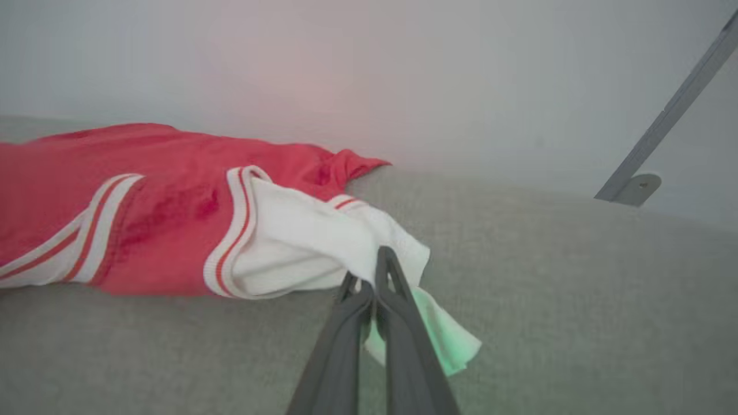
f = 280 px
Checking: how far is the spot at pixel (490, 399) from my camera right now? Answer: 16.4 cm.
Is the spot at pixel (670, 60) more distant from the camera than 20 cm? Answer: Yes.
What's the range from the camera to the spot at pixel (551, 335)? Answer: 18.2 cm.
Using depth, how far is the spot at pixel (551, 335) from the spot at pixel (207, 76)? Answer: 43.1 cm.
